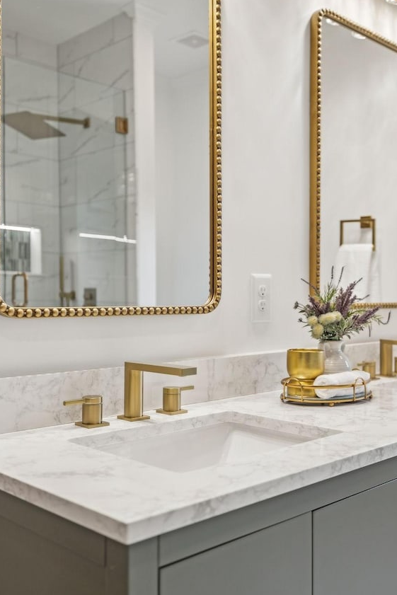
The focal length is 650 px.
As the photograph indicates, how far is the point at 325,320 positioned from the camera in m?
1.58

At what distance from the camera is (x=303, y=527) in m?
0.94

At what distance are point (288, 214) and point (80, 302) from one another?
70 centimetres

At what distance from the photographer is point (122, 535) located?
0.71m

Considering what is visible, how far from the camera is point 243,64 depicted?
5.34 feet

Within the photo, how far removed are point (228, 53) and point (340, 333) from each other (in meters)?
0.74

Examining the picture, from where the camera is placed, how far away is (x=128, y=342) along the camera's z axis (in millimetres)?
1379

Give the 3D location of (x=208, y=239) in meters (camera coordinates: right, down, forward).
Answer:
(0.02, -0.14, 1.54)

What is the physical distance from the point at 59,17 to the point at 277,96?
655mm

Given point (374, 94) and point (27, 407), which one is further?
point (374, 94)

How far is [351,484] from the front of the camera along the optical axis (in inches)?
40.5

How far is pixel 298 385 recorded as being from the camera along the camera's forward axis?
4.85 ft

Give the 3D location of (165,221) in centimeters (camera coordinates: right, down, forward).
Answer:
(-7, -17, 146)

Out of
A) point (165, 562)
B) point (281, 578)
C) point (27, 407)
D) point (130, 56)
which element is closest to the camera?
point (165, 562)

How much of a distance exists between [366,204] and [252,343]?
0.69 m

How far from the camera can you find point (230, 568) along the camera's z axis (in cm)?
82

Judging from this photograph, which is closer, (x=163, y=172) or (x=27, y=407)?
(x=27, y=407)

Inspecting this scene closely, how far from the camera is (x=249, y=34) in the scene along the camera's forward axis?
165 cm

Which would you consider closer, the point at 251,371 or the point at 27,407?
the point at 27,407

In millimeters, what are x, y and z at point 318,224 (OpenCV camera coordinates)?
(338, -205, 1821)

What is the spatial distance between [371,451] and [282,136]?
978mm

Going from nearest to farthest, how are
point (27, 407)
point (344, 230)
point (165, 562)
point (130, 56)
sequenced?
point (165, 562), point (27, 407), point (130, 56), point (344, 230)

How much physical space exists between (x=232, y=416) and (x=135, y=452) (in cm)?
25
